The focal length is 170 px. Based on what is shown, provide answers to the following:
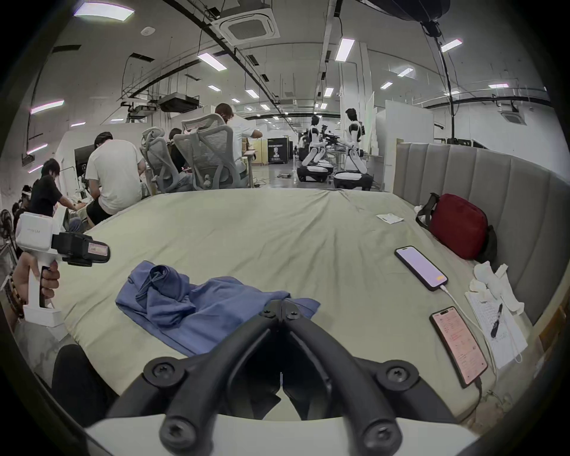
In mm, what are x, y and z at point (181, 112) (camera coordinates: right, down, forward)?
(-4327, -4842, 5126)

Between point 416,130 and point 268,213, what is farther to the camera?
point 416,130

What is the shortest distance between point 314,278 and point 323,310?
80mm

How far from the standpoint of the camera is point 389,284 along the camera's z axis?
0.300m

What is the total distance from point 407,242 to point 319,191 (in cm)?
63.7

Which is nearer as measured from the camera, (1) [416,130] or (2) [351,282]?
(2) [351,282]

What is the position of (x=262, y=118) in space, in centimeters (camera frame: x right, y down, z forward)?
(-99.9, -480.2, 638.0)

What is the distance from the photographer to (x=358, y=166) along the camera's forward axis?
273.7cm

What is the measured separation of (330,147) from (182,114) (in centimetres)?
632.6

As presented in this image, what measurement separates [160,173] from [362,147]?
3.416 meters

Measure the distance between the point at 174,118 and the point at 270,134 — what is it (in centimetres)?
435.1

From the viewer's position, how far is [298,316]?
86 mm

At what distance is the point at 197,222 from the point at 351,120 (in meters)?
3.015

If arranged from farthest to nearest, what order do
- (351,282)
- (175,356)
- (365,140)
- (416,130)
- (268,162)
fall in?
(268,162), (365,140), (416,130), (351,282), (175,356)

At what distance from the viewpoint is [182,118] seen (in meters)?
5.236

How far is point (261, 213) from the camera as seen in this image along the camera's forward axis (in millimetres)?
669

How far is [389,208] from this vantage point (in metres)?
0.706

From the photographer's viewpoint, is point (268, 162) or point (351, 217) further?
point (268, 162)

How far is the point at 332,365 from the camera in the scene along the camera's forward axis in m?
0.049

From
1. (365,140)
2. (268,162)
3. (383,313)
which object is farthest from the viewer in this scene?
(268,162)

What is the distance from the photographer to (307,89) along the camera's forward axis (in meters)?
5.575

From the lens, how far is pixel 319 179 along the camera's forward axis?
12.034 feet

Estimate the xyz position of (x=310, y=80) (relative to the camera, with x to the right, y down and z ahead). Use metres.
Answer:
(1.057, -6.178, 5.241)
